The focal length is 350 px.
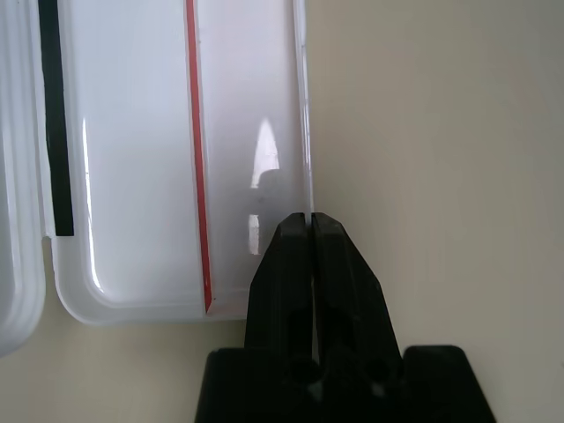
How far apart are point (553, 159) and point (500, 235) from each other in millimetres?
34

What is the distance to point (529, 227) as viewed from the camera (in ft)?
0.39

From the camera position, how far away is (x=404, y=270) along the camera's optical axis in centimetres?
12.1

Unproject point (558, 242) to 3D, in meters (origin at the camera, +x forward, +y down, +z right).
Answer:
(0.117, 0.011, 0.094)

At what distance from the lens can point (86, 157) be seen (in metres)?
0.12

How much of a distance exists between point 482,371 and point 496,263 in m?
0.04

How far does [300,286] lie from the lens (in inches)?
3.19

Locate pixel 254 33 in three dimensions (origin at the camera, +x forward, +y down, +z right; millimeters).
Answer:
(125, -64, -9)

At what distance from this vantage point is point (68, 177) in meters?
0.12

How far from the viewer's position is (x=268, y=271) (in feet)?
0.28

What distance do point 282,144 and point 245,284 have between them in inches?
2.01

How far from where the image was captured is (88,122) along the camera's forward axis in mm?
123

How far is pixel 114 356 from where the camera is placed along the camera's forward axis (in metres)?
0.12

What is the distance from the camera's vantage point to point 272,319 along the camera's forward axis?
74 mm

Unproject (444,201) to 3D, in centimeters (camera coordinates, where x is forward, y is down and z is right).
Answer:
(12.3, -0.3, 5.8)

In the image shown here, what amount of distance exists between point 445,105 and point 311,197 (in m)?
0.06

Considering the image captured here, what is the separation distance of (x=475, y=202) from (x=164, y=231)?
110mm
